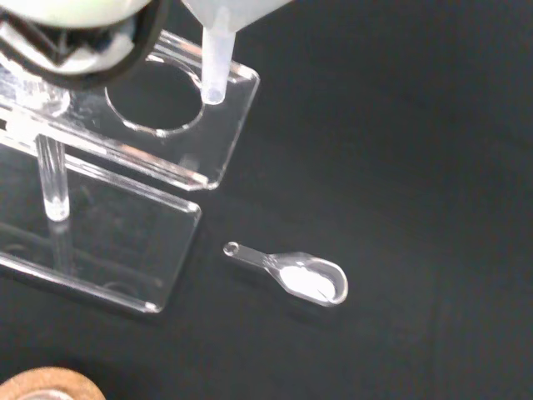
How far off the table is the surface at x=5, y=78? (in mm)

Roughly 183 millimetres

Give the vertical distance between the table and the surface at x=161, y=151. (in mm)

Roughly 182 millimetres

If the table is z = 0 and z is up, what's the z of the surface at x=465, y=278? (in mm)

Roughly 0 millimetres

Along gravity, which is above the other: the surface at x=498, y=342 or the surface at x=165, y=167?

The surface at x=165, y=167

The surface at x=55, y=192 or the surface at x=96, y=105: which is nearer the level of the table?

The surface at x=55, y=192

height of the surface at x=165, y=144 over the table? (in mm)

Roughly 183 millimetres

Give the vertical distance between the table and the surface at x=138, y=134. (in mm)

Roughly 183 millimetres

